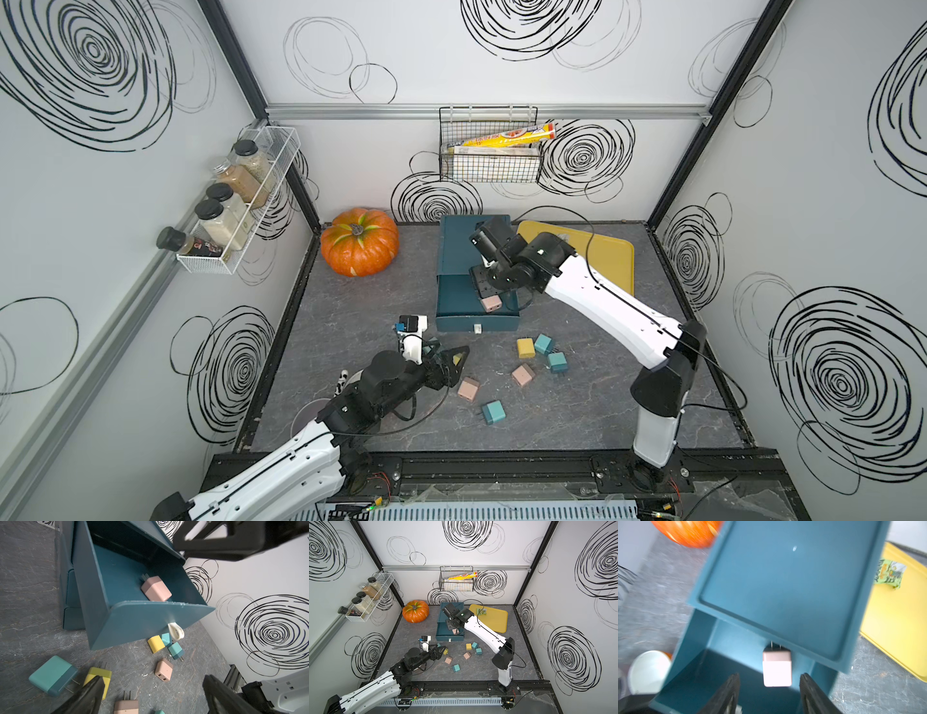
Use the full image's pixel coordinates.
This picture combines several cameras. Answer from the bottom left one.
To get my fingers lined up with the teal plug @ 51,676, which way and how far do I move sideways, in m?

0.154 m to the left, approximately.

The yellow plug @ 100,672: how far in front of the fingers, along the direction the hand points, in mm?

Something like 77 mm.

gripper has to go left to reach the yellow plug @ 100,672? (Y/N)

Y

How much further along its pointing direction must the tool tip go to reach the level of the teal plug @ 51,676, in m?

Around 0.047 m forward.

